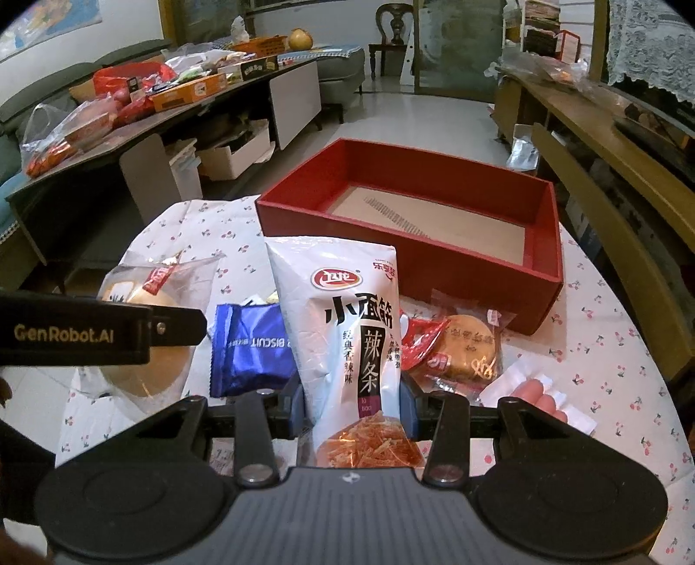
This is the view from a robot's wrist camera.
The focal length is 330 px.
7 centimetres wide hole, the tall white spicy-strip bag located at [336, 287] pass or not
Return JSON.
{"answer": true}
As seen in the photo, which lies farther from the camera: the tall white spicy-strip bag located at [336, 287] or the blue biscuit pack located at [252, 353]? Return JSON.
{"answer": "blue biscuit pack"}
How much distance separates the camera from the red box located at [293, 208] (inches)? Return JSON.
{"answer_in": 11}
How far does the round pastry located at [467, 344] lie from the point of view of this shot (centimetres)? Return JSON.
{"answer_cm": 24}
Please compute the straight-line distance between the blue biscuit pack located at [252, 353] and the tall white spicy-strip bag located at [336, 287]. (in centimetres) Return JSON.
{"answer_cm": 13}
